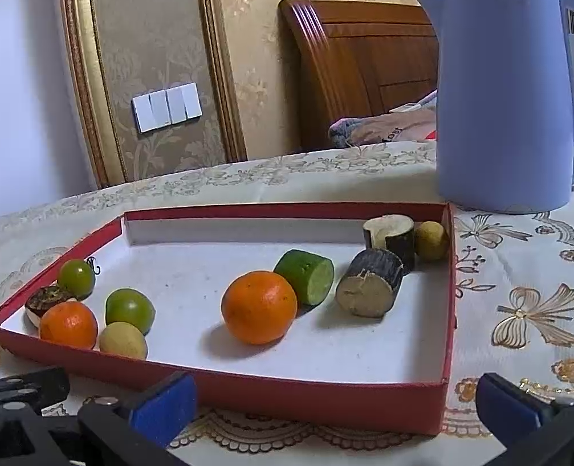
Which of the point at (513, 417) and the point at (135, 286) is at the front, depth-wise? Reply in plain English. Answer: It looks like the point at (513, 417) is nearer.
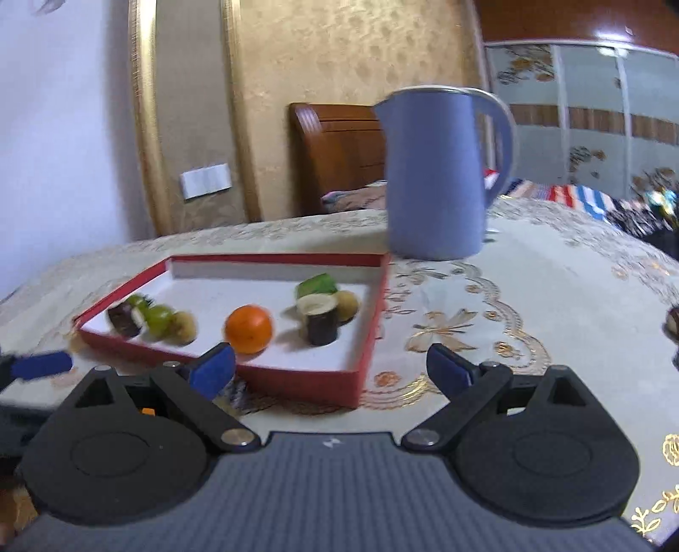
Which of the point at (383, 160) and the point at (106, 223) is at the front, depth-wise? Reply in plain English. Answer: It looks like the point at (106, 223) is nearer.
